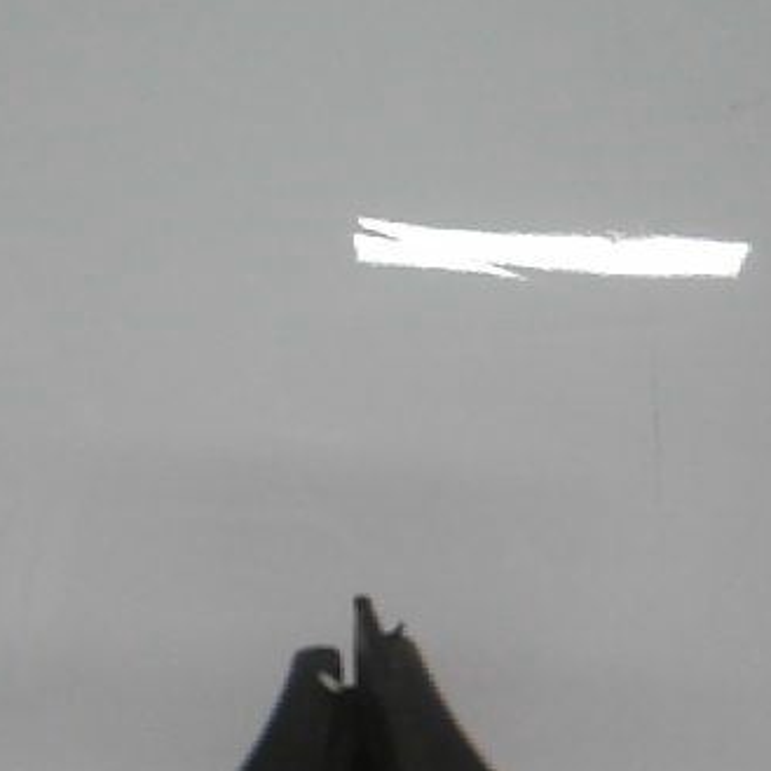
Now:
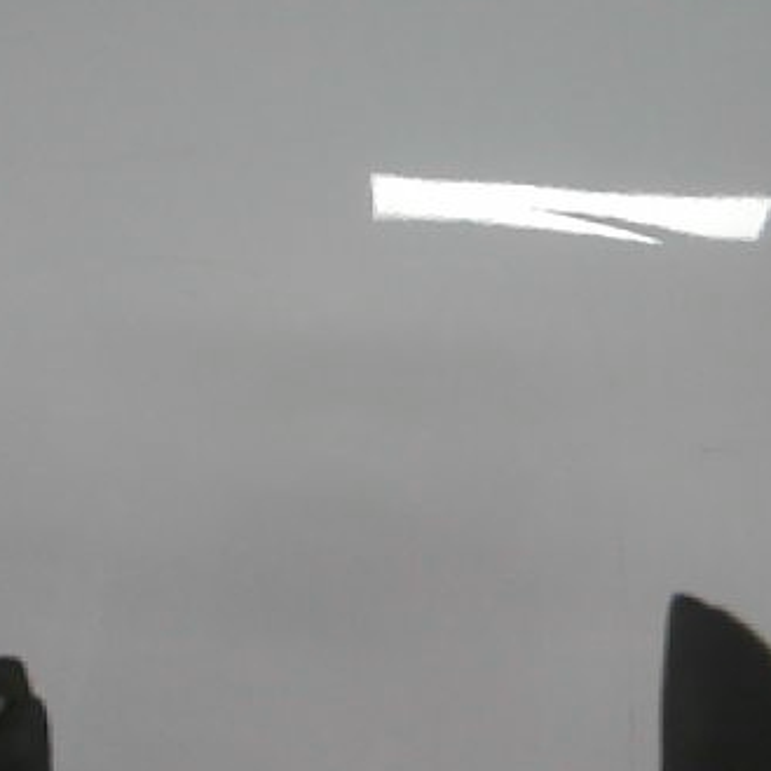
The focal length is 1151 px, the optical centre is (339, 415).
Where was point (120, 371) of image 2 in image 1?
[63, 40]
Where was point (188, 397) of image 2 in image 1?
[141, 68]
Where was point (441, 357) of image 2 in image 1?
[429, 9]
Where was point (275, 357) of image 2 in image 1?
[239, 17]
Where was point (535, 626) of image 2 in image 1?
[540, 321]
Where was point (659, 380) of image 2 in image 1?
[677, 26]
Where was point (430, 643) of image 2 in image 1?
[419, 346]
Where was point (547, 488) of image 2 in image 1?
[551, 158]
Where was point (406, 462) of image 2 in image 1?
[390, 134]
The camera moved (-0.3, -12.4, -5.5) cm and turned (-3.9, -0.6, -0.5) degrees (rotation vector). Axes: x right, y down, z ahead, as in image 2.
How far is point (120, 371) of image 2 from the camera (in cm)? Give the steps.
Same point in image 1: (63, 40)
Lens distortion: small
Without the rotation = (63, 40) rotated by (3.9, 0.6, 0.5) degrees = (73, -50)
Disparity in y = -50 - 371 = -421 px
Pixels from centre = -50 - 415 = -465 px
Depth = (focal length * move down - pixels from centre * move ahead) / disparity = (1151 * (-12.4) - (-465) * (-5.5)) / (-421) = (-14272.4 - 2557.5) / (-421) = -16829.9 / (-421) = 40.0 cm
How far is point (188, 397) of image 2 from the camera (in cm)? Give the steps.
Same point in image 1: (141, 68)
Lens distortion: small
Without the rotation = (141, 68) rotated by (3.9, 0.6, 0.5) degrees = (152, -20)
Disparity in y = -20 - 397 = -417 px
Pixels from centre = -20 - 415 = -435 px
Depth = (focal length * move down - pixels from centre * move ahead) / disparity = (1151 * (-12.4) - (-435) * (-5.5)) / (-417) = (-14272.4 - 2392.5) / (-417) = -16664.9 / (-417) = 40.0 cm
